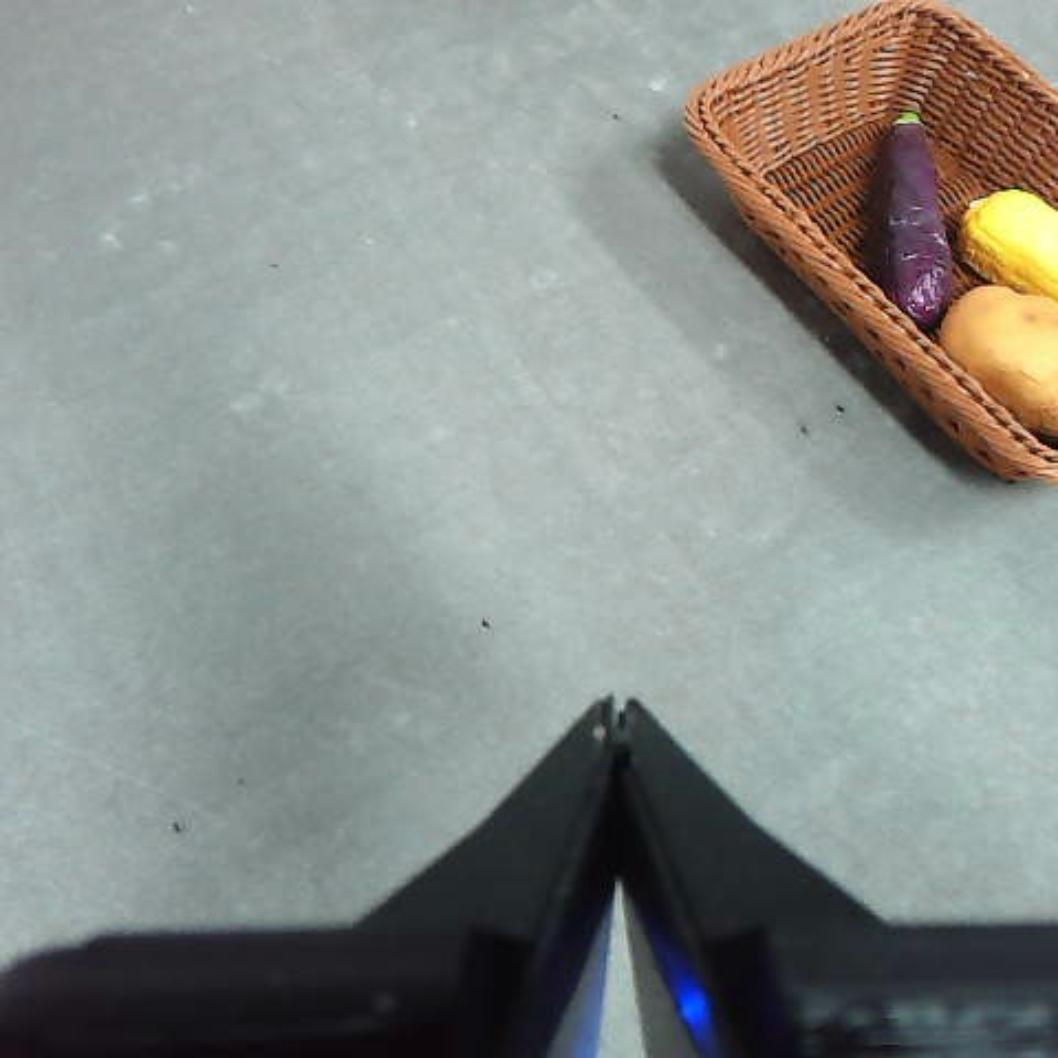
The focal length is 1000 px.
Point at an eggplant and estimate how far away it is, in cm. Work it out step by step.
Location: (911, 230)
Endpoints: (877, 224), (942, 218)
Size in pixels = √((942 - 877)² + (224 - 218)²) = 65 px
Real size ≈ 3.3 cm
Distance from the camera = focal length × real size / size in pixels = 1000 × 3.3 / 65 = 50.8 cm
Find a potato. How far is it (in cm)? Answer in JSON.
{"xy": [1032, 353], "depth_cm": 46.4}
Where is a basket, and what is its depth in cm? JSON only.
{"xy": [792, 122], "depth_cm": 57.7}
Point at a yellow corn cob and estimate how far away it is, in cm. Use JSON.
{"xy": [1019, 241], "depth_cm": 51.3}
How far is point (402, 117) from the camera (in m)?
0.61
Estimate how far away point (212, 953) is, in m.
0.06
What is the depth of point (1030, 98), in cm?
54.8
